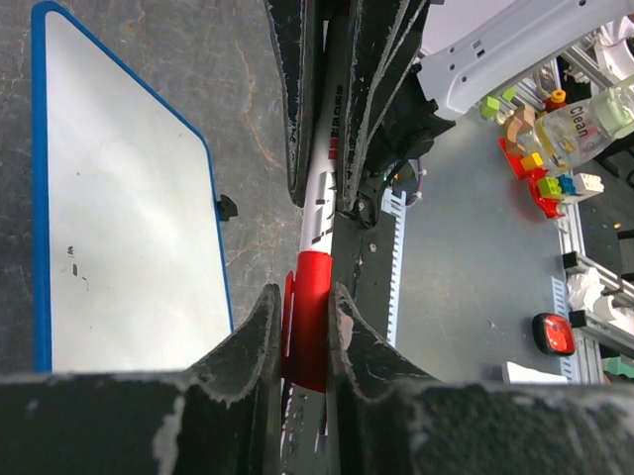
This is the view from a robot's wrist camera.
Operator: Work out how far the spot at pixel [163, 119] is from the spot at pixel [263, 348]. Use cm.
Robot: 32.2 cm
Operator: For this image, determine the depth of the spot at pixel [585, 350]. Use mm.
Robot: 724 mm
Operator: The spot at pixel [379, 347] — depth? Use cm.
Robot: 8.9 cm
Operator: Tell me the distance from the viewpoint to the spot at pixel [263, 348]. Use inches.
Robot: 3.5 in
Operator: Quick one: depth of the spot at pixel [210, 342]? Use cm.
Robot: 34.2 cm
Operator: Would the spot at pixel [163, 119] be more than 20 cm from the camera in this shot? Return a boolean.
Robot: true
